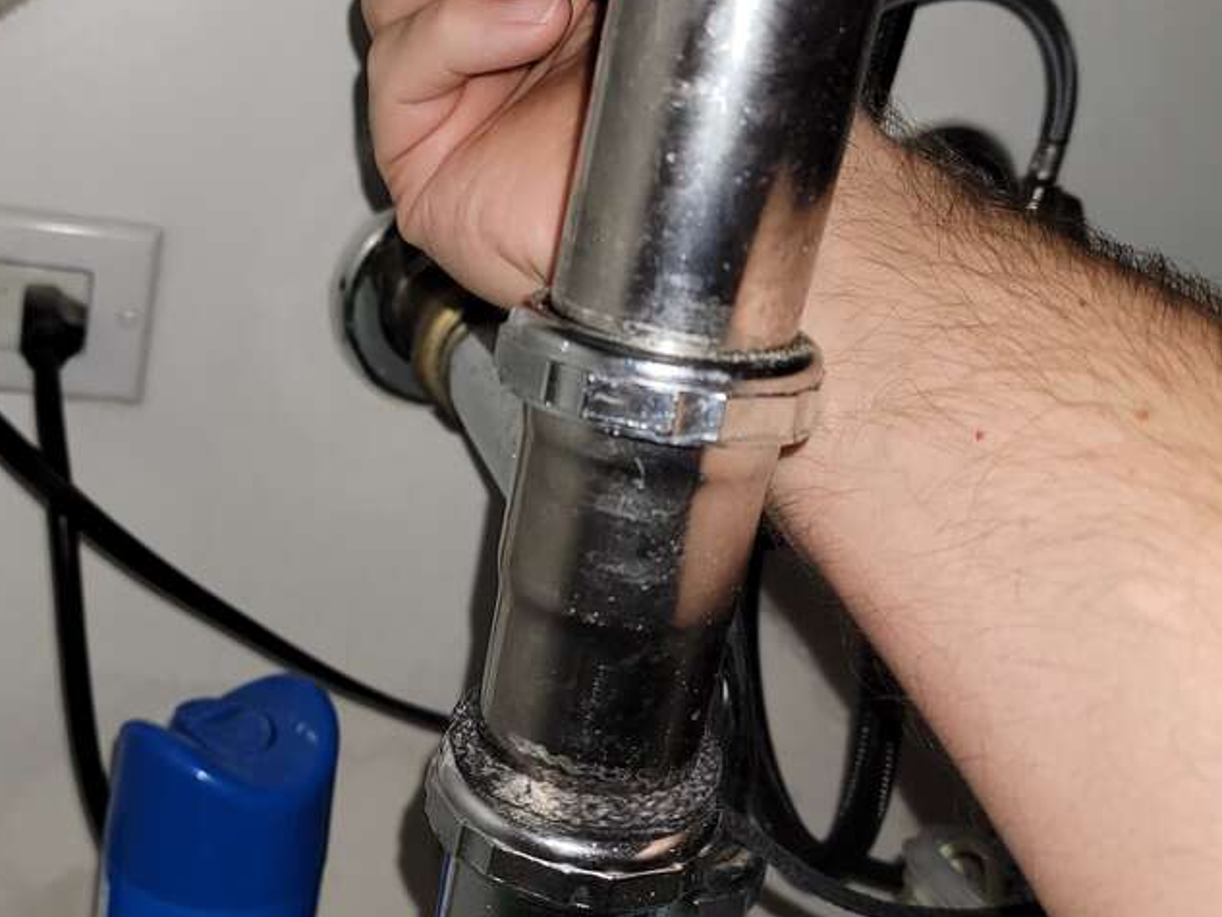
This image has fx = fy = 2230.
The black electrical cord near (87, 516) from the pipe coupling nut near (661, 387), distance? Roughly is fine. Use a full sentence.
=> The pipe coupling nut near (661, 387) lies at a distance from the black electrical cord near (87, 516) of about 320 millimetres.
Point (1207, 491) from point (622, 792), distance? Roughly is fine. Use a full sentence.
=> Point (622, 792) lies at a distance from point (1207, 491) of about 145 millimetres.
Point (195, 916) from point (26, 589), distance? Roughly is fine. Use a full sentence.
=> Point (26, 589) lies at a distance from point (195, 916) of about 142 millimetres.
Depth difference? point (26, 589) vs. the pipe coupling nut near (661, 387). Roughly is fine. Use a full sentence.
=> Measured from the camera, point (26, 589) sits behind the pipe coupling nut near (661, 387) by 328 millimetres.
what is distance of the black electrical cord near (87, 516) to the camera
Roughly is fine. Use a full sentence.
=> The camera depth at the black electrical cord near (87, 516) is 722 millimetres.
